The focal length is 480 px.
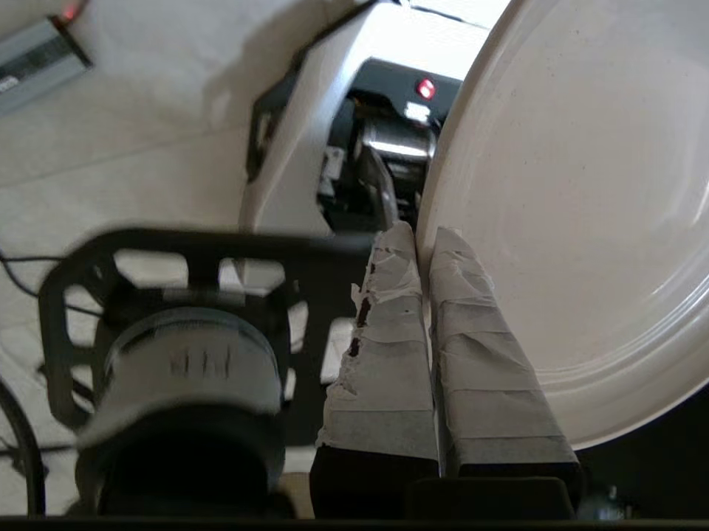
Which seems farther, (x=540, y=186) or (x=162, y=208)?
(x=162, y=208)

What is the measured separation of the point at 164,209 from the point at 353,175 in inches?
18.42

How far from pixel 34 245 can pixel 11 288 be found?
0.133 metres

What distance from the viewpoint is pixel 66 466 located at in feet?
4.774

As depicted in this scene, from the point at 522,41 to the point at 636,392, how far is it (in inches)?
5.86

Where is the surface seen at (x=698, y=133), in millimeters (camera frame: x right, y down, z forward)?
(129, -50, 173)

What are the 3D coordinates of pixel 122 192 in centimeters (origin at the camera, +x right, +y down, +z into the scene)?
(-51.5, -16.2, 109.8)

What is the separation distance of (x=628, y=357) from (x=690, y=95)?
10.4 centimetres

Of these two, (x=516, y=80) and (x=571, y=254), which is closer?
(x=516, y=80)

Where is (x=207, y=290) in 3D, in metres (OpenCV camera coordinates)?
(-0.074, 0.013, 0.250)

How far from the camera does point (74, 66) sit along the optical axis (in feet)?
3.033

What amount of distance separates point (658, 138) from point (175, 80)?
1.011m

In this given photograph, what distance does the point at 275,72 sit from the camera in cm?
102.6

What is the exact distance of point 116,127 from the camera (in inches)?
40.42

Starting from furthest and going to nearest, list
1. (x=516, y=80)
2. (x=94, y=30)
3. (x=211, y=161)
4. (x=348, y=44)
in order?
(x=211, y=161)
(x=94, y=30)
(x=348, y=44)
(x=516, y=80)

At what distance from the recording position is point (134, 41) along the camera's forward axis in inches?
37.58

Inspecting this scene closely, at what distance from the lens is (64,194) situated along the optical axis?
3.538 ft

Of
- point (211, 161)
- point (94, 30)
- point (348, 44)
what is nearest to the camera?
point (348, 44)

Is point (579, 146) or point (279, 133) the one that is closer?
point (579, 146)

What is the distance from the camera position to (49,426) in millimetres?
1375

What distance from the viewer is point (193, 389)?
0.656 ft

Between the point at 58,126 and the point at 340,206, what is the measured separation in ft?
1.950

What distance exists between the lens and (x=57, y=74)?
926mm
